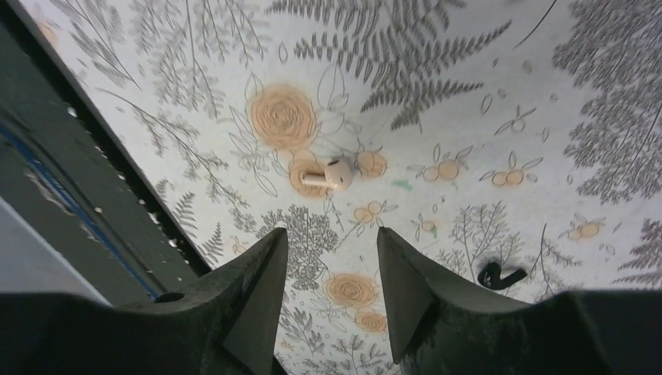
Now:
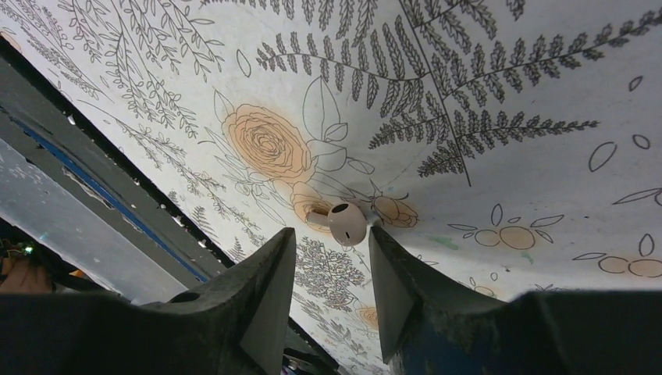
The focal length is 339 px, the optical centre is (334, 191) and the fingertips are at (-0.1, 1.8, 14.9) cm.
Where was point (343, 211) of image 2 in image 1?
[334, 165]
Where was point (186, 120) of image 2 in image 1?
[213, 101]
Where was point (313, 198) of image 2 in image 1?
[309, 161]
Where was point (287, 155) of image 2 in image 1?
[297, 124]
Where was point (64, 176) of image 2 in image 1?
[22, 178]
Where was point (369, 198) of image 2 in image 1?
[354, 154]
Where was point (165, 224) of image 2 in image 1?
[132, 226]
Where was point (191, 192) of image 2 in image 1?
[187, 177]
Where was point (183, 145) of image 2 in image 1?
[200, 126]
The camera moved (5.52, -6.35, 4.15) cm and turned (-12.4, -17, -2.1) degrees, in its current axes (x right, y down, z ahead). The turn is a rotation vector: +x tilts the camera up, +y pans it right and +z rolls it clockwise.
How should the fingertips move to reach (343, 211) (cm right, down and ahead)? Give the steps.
Same point in image 1: (334, 165)
Lens distortion: small
Without the rotation = (334, 165) rotated by (12.4, 17, 2.1) degrees = (443, 87)
Parallax in y = 87 − 211 = -124 px
Pixels from centre = 87 − 191 = -104 px
Depth = (focal length × move down − pixels from centre × move ahead) / parallax = (339 × (-6.35) − (-104) × 4.15) / (-124) = (-2152.65 − (-431.6)) / (-124) = -1721.05 / (-124) = 13.9 cm
Right of the camera = (x − centre x) × depth / focal length = (343 − 334) × 13.9 / 339 = 0.4 cm
Down from the camera = (y − centre y) × depth / focal length = (211 − 191) × 13.9 / 339 = 0.8 cm
From the fingertips = (right, down, depth) − fingertips = (0.4, 0.8, 13.9) − (-0.1, 1.8, 14.9) = (0.5, -1.0, -1.0) cm
Is that point where the fingertips would close? maybe
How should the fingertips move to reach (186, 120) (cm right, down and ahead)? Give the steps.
Same point in image 1: (213, 101)
Lens distortion: small
Without the rotation = (213, 101) rotated by (12.4, 17, 2.1) degrees = (318, 21)
Parallax in x = 318 − 186 = 132 px
Pixels from centre = 318 − 334 = -16 px
Depth = (focal length × move right − pixels from centre × move ahead) / parallax = (339 × 5.52 − (-16) × 4.15) / 132 = (1871.28 − (-66.4)) / 132 = 1937.68 / 132 = 14.7 cm
Right of the camera = (x − centre x) × depth / focal length = (186 − 334) × 14.7 / 339 = -6.4 cm
Down from the camera = (y − centre y) × depth / focal length = (120 − 191) × 14.7 / 339 = -3.1 cm
From the fingertips = (right, down, depth) − fingertips = (-6.4, -3.1, 14.7) − (-0.1, 1.8, 14.9) = (-6.3, -4.9, -0.2) cm
Is that point where the fingertips would close? no
